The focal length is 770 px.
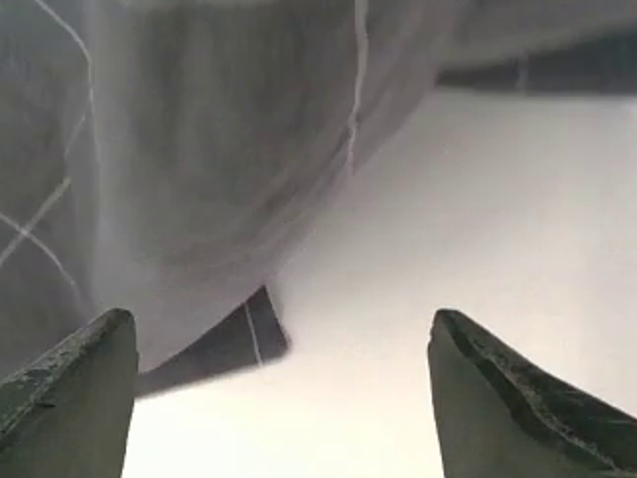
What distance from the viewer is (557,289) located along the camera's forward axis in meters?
0.35

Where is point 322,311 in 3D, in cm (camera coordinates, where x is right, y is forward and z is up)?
(0.2, 35.3, -3.3)

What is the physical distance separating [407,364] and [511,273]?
2.47 inches

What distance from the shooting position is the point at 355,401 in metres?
0.35

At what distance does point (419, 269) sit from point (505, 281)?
0.130 ft

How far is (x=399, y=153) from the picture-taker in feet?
1.16

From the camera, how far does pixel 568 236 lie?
13.90 inches

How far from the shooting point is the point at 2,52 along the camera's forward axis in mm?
320

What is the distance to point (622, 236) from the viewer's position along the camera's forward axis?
0.35m

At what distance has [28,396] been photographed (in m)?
0.10

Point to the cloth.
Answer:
(245, 62)

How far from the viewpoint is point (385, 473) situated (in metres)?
0.35

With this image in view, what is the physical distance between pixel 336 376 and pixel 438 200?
0.304 ft

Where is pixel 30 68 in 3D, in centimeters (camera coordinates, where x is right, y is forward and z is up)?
(-12.1, 31.9, 7.2)

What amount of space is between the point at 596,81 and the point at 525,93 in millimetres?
30
